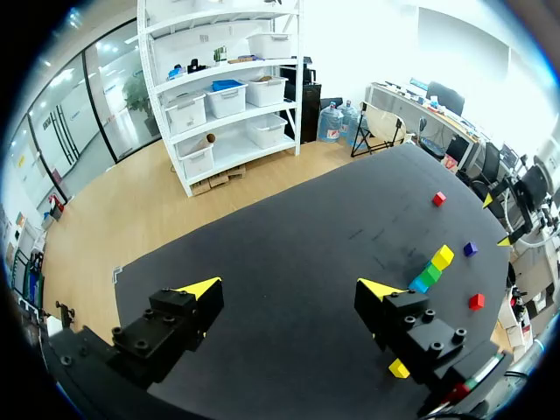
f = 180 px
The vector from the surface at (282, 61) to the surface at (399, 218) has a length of 1.36 m.
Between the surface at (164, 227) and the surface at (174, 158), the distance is 0.55 m.
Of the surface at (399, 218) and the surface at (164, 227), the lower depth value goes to the surface at (399, 218).
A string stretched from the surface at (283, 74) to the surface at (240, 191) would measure 1.24 m.
